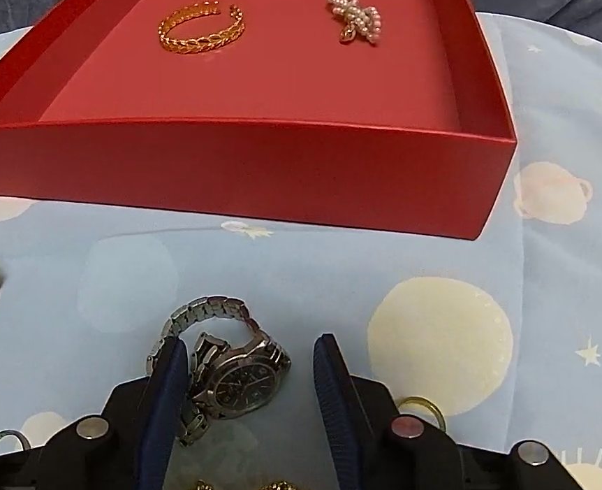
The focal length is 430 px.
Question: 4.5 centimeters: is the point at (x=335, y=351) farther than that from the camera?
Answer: Yes.

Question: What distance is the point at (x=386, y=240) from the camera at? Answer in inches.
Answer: Close to 6.1 inches.

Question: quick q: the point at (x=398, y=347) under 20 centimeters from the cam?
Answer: Yes.

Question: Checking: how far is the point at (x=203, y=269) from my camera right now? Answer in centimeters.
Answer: Around 15.4 centimeters.

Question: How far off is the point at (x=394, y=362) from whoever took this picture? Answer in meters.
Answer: Maybe 0.131 meters.

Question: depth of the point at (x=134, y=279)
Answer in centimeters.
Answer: Roughly 15.3 centimeters.

